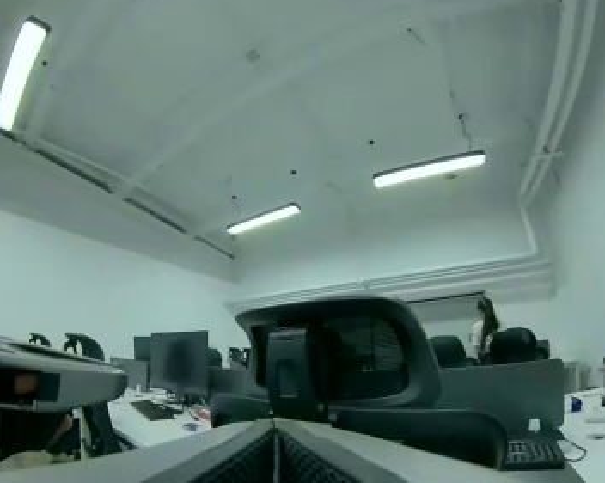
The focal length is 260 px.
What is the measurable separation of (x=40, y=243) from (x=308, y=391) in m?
3.907

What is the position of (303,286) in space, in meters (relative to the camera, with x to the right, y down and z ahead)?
(0.021, 0.791, 4.581)

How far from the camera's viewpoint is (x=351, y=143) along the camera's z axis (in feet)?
10.723

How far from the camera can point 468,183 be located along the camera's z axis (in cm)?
367.7

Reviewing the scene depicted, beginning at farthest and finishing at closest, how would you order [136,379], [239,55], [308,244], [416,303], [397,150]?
[308,244] > [416,303] > [397,150] > [239,55] > [136,379]

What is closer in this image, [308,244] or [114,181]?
[114,181]

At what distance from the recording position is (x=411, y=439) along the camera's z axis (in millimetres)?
252

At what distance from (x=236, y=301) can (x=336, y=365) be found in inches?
196.24

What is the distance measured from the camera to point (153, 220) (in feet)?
13.461

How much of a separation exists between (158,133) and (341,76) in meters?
2.141

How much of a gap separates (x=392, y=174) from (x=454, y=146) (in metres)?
1.215

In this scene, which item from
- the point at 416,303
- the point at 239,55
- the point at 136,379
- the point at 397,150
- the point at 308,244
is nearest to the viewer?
the point at 136,379

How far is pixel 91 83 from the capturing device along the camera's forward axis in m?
2.099

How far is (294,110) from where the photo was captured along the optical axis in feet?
9.246

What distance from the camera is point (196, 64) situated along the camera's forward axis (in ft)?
7.272

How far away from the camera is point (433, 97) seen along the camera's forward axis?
261.7 centimetres

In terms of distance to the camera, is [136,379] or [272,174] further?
[272,174]

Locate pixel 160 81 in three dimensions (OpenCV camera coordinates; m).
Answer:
(-1.379, -1.687, 2.296)

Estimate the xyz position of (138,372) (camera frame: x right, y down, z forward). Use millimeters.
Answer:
(-1303, 1004, 1646)

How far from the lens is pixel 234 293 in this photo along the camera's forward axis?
525.7 centimetres

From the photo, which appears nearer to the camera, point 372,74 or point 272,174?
point 372,74

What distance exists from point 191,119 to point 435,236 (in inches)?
142.05

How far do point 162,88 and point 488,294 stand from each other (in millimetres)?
4787
